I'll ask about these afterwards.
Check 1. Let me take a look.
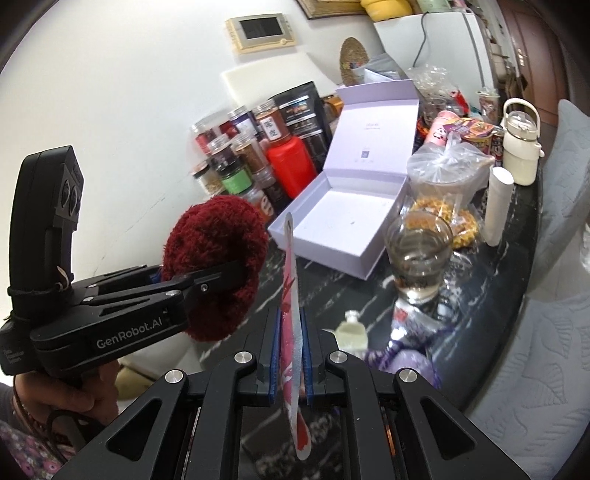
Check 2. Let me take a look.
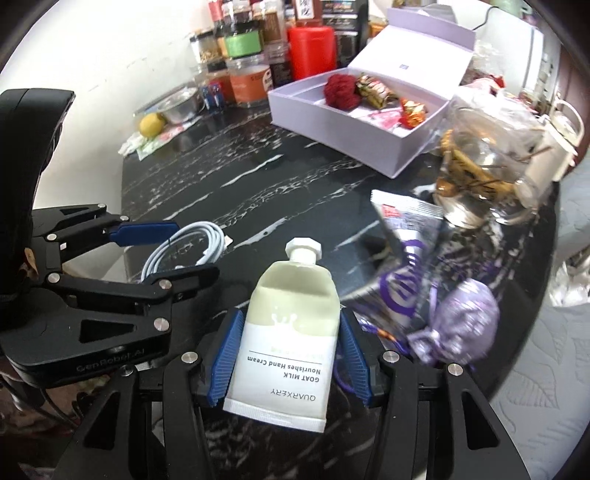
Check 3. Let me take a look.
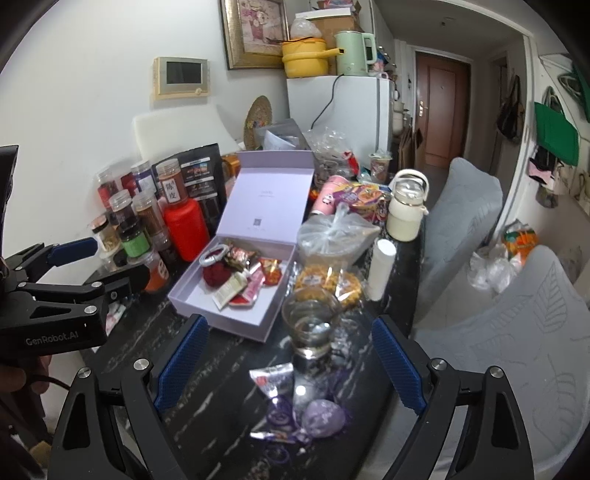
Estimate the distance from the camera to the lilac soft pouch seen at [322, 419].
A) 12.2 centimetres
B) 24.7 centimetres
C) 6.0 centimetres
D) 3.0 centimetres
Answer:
B
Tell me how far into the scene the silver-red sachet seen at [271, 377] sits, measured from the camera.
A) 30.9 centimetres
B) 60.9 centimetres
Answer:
A
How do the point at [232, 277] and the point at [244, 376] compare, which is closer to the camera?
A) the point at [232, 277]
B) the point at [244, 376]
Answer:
B
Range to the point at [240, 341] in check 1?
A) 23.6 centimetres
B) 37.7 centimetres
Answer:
B
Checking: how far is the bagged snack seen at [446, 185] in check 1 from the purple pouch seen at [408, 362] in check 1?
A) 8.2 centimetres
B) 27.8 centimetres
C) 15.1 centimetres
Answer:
B
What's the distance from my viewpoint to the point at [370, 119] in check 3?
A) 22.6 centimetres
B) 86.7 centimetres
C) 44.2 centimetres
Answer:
B
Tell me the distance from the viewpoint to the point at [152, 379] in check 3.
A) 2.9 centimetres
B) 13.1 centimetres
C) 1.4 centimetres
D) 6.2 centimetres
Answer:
D
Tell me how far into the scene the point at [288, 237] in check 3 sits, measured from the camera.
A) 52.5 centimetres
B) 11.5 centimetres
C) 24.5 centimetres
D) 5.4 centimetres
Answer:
A
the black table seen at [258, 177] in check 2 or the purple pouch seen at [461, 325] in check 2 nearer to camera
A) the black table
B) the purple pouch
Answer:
B
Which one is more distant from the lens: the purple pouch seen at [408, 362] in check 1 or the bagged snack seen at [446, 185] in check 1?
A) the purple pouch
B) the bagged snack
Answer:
B
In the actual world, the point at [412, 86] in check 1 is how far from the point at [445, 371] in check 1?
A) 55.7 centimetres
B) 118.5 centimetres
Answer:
A
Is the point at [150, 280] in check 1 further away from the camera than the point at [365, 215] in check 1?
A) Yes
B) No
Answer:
B
